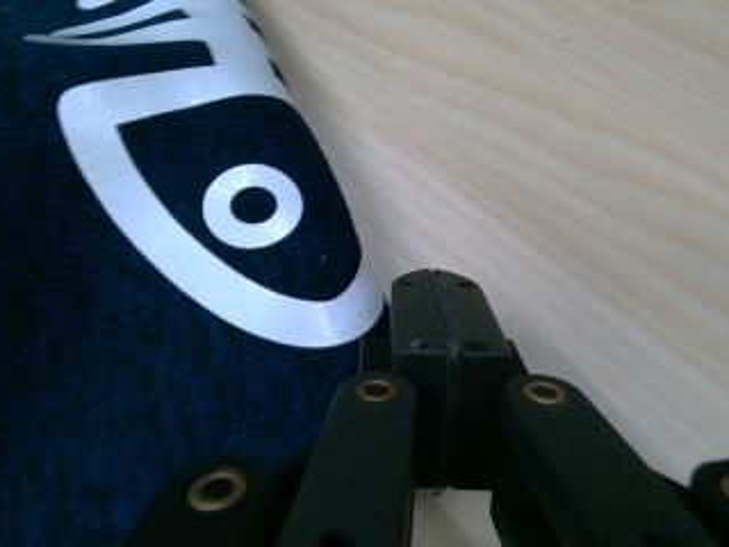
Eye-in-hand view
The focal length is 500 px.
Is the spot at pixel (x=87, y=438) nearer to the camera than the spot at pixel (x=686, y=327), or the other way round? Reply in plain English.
The spot at pixel (x=87, y=438) sits closer.
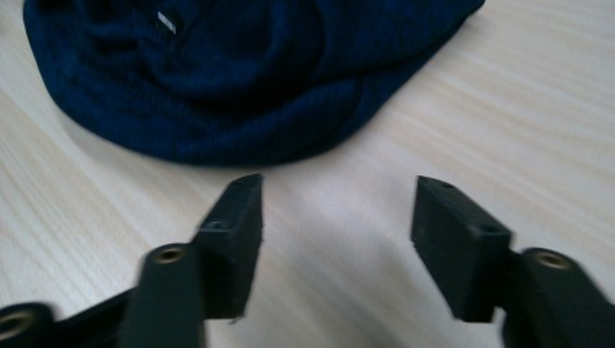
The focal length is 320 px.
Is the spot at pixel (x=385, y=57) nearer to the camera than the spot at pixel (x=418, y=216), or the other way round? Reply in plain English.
The spot at pixel (x=418, y=216) sits closer.
